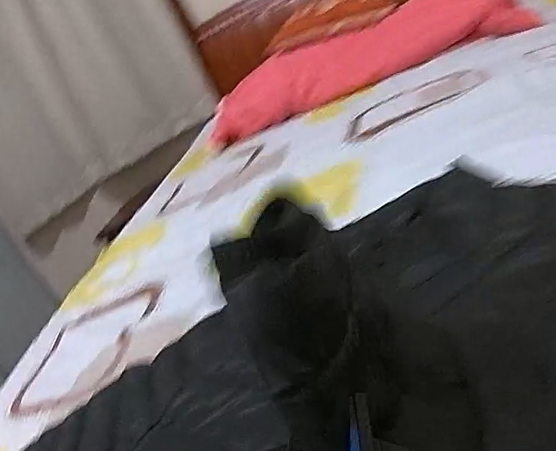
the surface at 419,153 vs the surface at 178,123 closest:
the surface at 419,153
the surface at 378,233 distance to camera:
36.3 centimetres
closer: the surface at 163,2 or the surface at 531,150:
the surface at 531,150
